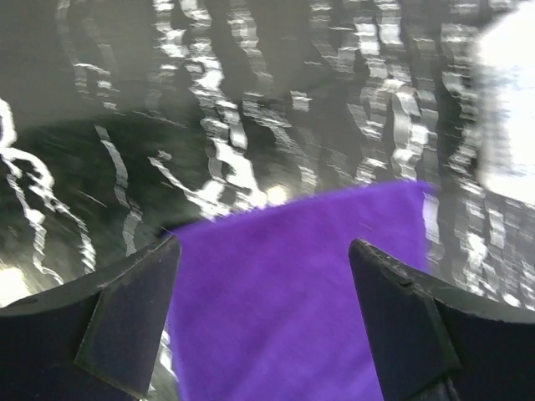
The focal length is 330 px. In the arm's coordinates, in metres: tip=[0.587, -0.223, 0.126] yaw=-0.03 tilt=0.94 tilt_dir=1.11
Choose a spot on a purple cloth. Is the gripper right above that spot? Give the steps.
Purple cloth: pixel (266, 326)
Where the gripper would land: (193, 223)
Error right in the picture ≈ 0.065 m
Error up in the picture ≈ -0.093 m
Picture right, in the arm's axes = (cos(yaw), sin(yaw)) = (cos(-0.03), sin(-0.03)) = (1.000, -0.030)
Picture up, in the arm's axes = (-sin(yaw), cos(yaw)) = (0.030, 1.000)
Move = error right × picture right + error up × picture up = 0.065 × (1.000, -0.030) + (-0.093) × (0.030, 1.000) = (0.062, -0.095) m
Target = tip + move = (0.587, -0.223) + (0.062, -0.095) = (0.649, -0.318) m
Distance to move = √(0.062² + (-0.095)²) = 0.113 m
Lined up (within 0.02 m)? 0.113 ≥ 0.02, so no
